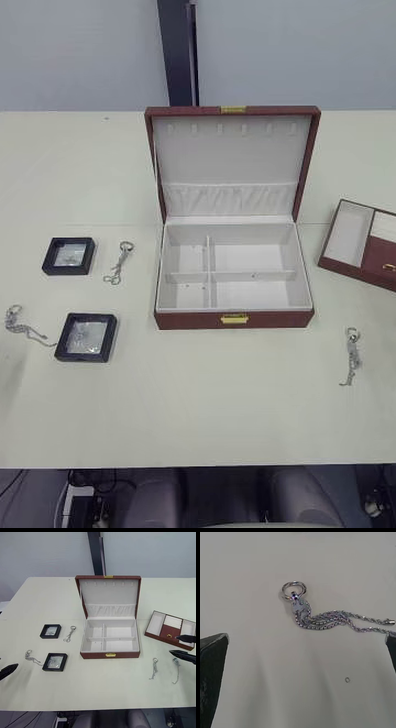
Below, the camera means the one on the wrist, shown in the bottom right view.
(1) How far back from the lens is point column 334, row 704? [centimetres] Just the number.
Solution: 14.0
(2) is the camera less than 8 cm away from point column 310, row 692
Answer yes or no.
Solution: No
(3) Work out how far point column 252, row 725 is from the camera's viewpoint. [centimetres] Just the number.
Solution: 13.4
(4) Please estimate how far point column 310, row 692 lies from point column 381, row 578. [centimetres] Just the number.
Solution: 10.9
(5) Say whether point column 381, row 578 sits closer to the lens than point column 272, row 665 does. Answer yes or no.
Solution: No
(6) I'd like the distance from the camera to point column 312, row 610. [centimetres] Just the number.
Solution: 17.2
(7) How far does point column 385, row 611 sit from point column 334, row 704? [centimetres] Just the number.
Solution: 7.9
